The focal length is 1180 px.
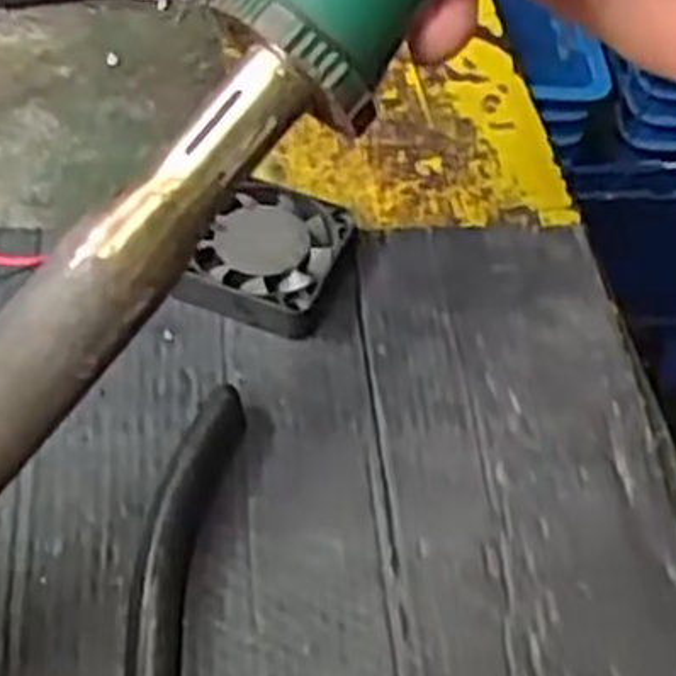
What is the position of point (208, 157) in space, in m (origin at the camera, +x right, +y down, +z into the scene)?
(-0.022, -0.030, 0.196)

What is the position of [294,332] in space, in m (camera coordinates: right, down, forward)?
(-0.011, -0.002, 0.296)

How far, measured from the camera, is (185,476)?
26.0 centimetres

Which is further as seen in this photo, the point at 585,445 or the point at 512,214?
the point at 512,214

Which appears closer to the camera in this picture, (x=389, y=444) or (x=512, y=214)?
(x=389, y=444)

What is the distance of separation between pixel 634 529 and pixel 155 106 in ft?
0.600

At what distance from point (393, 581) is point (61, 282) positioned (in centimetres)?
11.0

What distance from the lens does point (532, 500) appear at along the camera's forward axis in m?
0.275

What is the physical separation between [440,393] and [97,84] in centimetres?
15.0

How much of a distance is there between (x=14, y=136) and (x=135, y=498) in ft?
0.417

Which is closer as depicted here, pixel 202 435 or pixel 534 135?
pixel 202 435

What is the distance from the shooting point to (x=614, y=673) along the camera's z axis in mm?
254

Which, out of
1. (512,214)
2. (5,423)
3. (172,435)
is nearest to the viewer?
(5,423)

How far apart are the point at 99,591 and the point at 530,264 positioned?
13.9 centimetres

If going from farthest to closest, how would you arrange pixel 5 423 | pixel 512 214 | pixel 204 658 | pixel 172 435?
1. pixel 512 214
2. pixel 172 435
3. pixel 204 658
4. pixel 5 423

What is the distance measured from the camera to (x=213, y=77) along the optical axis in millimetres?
362

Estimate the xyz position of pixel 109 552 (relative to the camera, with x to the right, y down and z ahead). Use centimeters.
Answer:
(-5.0, 4.7, 26.1)

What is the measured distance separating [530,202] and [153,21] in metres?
0.138

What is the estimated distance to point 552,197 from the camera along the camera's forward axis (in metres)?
0.335

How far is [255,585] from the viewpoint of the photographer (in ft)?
0.854

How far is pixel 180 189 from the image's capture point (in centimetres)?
19.5

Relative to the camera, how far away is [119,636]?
0.825 feet

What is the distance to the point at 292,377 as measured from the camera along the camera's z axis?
0.292m
